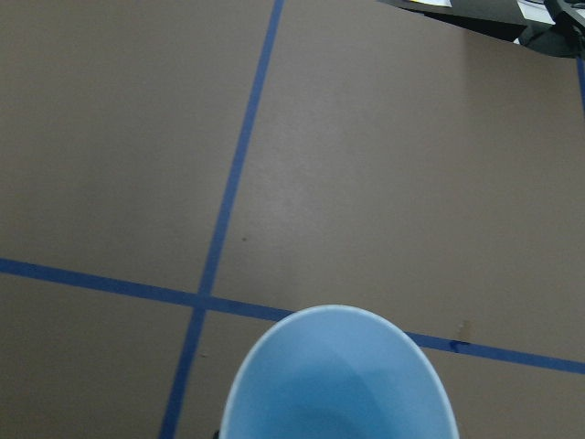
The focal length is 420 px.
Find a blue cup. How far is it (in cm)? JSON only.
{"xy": [313, 361], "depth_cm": 17.2}
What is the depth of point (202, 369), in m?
0.298
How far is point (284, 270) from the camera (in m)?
0.344
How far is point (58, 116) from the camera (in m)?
0.352
